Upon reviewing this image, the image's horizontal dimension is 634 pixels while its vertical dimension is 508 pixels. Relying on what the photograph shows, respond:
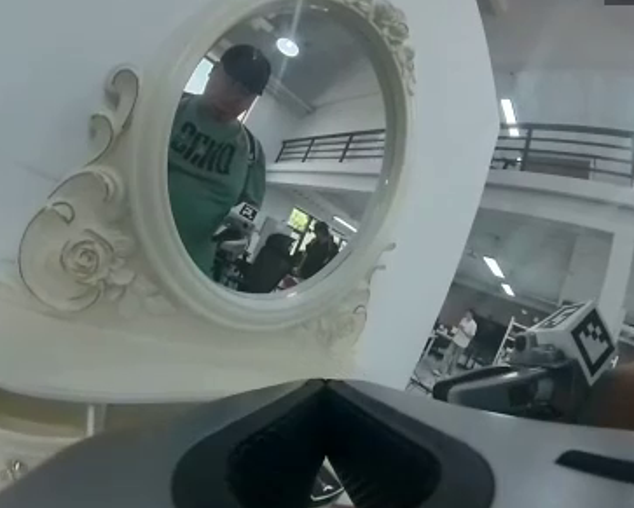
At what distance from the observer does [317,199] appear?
494 millimetres

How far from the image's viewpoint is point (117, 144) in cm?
24.7

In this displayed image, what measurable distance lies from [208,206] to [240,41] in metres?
0.237

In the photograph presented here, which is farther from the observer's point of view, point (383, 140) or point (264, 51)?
point (383, 140)

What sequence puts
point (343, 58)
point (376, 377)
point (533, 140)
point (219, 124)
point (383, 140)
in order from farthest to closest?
point (533, 140) → point (376, 377) → point (383, 140) → point (343, 58) → point (219, 124)

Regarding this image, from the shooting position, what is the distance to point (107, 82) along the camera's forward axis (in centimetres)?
22.8

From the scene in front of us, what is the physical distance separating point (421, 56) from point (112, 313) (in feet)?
2.547

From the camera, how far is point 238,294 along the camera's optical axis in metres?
0.414

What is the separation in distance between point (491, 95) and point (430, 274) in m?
0.802

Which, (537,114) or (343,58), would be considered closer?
(343,58)

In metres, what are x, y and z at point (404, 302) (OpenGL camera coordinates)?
(0.252, -0.143, -0.732)

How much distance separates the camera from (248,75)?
33.7 centimetres

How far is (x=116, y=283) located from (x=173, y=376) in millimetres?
134

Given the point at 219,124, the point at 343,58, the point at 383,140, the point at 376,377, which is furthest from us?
the point at 376,377

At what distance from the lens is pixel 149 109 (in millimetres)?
251

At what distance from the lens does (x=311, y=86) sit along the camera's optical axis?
409mm

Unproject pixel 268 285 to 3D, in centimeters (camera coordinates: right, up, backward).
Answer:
(-8.7, -5.6, -46.3)

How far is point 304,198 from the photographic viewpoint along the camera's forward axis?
47.5 centimetres

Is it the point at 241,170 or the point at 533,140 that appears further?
the point at 533,140

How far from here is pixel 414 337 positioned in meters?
0.869

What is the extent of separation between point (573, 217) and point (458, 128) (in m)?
2.542

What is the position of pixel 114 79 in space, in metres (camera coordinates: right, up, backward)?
(-0.232, 0.195, -0.225)

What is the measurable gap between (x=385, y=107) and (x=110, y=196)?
1.708ft
